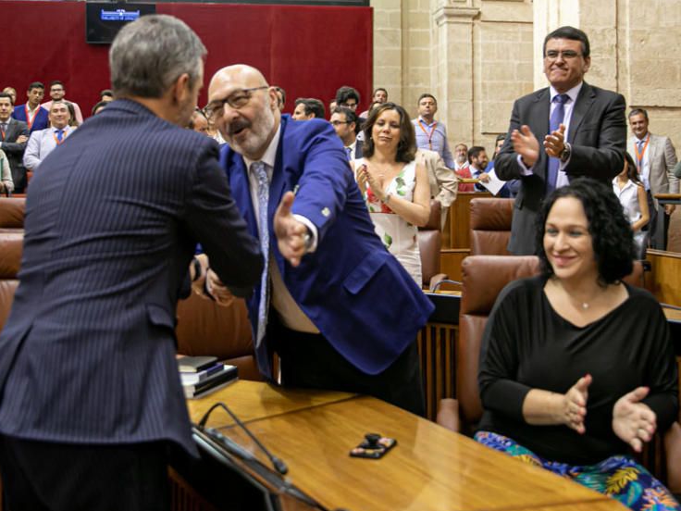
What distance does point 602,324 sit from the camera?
8.04 feet

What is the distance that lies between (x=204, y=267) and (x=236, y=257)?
1.57 feet

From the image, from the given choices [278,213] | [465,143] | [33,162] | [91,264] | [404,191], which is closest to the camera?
[91,264]

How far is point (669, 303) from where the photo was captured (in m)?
5.29

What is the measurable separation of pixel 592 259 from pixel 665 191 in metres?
6.18

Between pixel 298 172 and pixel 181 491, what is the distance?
2.65 ft

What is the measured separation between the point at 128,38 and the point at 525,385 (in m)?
1.31

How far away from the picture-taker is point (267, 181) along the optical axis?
2409mm

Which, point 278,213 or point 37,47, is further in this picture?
point 37,47

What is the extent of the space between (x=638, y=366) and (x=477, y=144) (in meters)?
11.6

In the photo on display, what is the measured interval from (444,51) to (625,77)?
6.14 meters

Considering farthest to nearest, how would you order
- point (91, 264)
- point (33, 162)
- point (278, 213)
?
point (33, 162) > point (278, 213) > point (91, 264)

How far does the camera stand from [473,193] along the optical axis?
8.37 meters

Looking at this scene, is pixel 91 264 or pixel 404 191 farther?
pixel 404 191

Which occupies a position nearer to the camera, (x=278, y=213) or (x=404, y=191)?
(x=278, y=213)

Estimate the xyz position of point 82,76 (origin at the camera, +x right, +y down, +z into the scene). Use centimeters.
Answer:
(-366, -255, 1414)

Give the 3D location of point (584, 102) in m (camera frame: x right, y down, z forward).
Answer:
(0.89, -0.56, 3.52)

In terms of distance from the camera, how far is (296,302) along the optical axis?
7.75 feet

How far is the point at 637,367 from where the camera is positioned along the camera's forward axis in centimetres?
241

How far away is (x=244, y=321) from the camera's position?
3387mm

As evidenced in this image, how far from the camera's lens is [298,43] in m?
14.5

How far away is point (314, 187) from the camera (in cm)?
221

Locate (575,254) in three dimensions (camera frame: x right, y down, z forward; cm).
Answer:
(60, 0, 247)
